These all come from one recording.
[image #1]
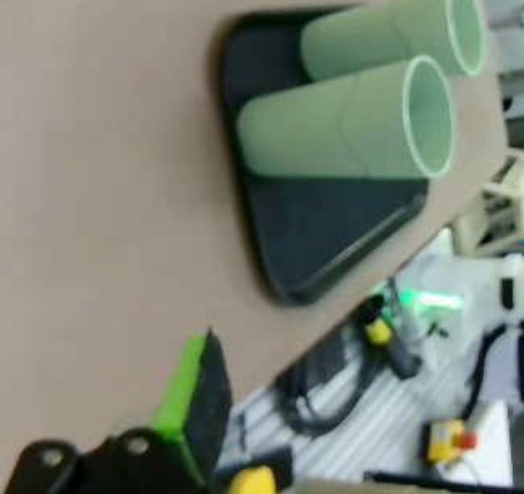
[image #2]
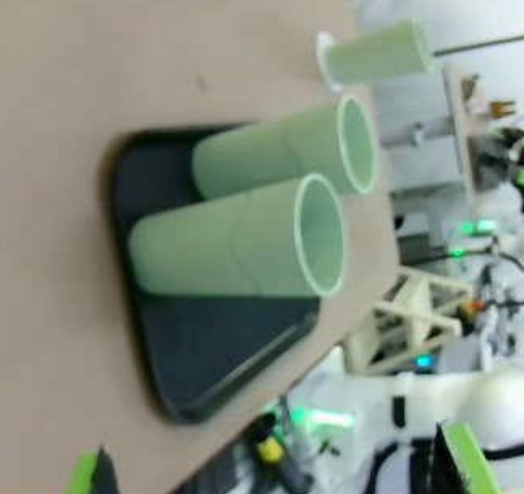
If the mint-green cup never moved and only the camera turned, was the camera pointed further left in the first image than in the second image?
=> Yes
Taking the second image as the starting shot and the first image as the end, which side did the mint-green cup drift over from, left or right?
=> Left
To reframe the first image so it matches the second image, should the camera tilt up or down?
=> Up
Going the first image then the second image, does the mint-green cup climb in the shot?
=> No
